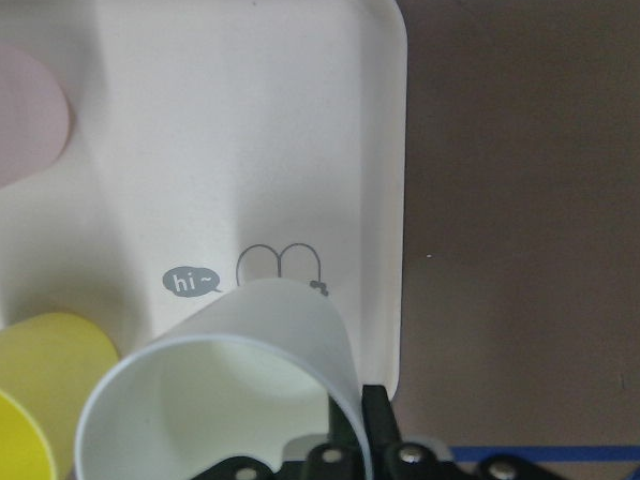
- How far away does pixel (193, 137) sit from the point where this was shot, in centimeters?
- 23.3 cm
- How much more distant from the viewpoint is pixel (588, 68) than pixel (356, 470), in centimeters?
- 11.1 cm
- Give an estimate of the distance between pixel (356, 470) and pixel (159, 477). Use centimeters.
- 8.1 cm
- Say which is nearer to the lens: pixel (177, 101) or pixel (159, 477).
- Pixel (159, 477)
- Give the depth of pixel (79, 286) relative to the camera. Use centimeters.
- 25.3 cm
